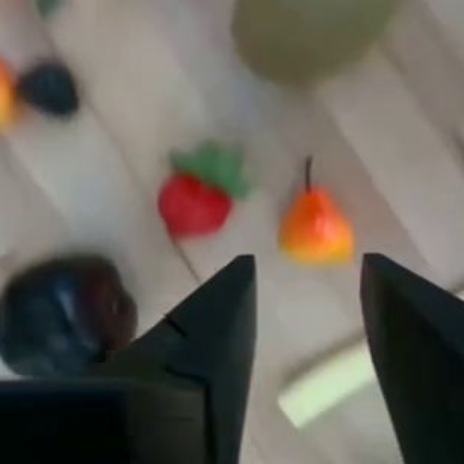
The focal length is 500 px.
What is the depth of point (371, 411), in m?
0.237
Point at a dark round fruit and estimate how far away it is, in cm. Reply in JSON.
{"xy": [65, 313], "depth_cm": 19.4}
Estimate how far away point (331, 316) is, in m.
0.232
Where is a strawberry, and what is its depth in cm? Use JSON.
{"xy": [200, 191], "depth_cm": 20.5}
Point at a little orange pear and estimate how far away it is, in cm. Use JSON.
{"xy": [316, 242], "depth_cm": 20.2}
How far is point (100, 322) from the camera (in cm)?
20.1
